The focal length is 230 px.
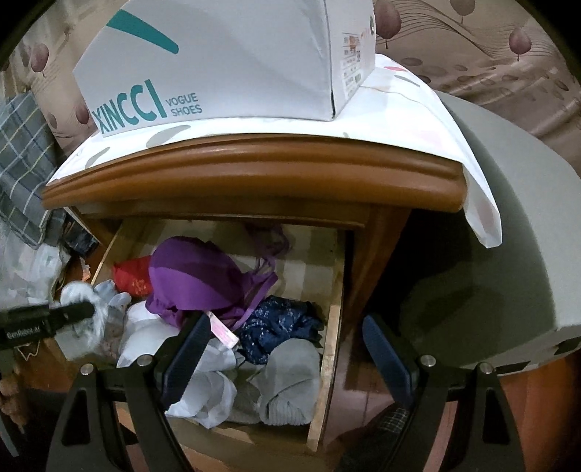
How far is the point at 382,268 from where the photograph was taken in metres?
0.204

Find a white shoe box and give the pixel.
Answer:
(224,59)

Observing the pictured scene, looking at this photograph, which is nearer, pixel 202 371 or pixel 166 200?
pixel 202 371

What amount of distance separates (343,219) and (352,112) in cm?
8.2

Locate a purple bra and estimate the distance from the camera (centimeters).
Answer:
(194, 277), 21.7 centimeters

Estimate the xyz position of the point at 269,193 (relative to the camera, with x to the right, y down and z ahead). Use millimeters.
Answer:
(-11, -21, 111)

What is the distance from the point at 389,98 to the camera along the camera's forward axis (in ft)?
0.411

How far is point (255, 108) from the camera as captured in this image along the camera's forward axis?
0.346 feet

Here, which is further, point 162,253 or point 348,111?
point 162,253

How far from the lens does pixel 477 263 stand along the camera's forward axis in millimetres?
161

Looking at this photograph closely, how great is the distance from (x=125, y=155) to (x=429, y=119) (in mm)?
199

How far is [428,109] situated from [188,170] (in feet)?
0.527

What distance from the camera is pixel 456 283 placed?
0.198 m

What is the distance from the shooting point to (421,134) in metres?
0.091

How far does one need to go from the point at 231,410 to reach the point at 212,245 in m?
0.232

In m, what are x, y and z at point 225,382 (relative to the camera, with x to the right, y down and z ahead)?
(-0.053, 0.118, 0.148)

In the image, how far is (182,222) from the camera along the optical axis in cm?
38.4

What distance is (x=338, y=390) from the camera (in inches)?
15.76

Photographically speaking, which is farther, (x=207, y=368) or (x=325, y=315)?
(x=325, y=315)
